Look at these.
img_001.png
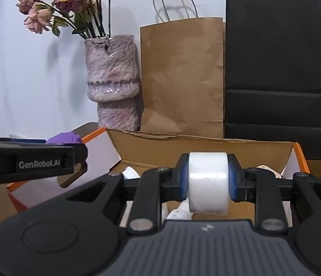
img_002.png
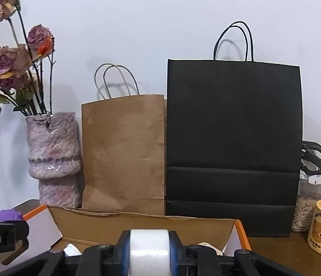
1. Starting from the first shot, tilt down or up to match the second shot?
Up.
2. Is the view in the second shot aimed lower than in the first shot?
No.
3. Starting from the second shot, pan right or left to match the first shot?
Left.
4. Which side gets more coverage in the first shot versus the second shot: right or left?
Left.
